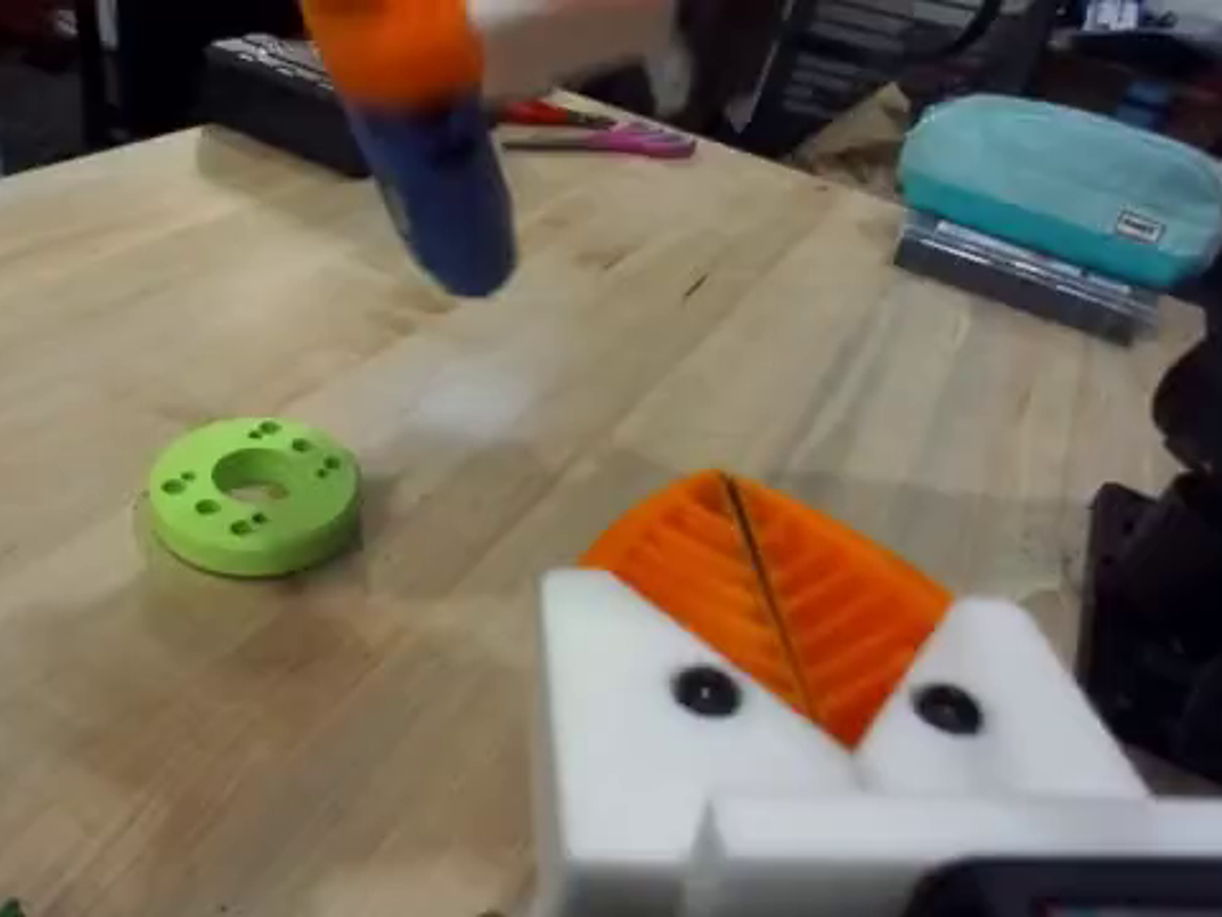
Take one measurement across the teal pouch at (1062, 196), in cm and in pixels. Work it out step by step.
Real span ≈ 11.4 cm
Endpoints: (1044, 252), (1089, 116)
Apparent span = √((1089 − 1044)² + (252 − 116)²) = 143 px
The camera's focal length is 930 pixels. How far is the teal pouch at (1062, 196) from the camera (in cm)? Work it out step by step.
Depth = focal length × real span / apparent span = 930 × 11.4 / 143 = 74.1 cm
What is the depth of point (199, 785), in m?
0.303
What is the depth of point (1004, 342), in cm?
68.0
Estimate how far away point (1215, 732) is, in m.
0.368
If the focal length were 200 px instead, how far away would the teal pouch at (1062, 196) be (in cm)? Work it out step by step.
Depth = focal length × real span / apparent span = 200 × 11.4 / 143 = 15.9 cm
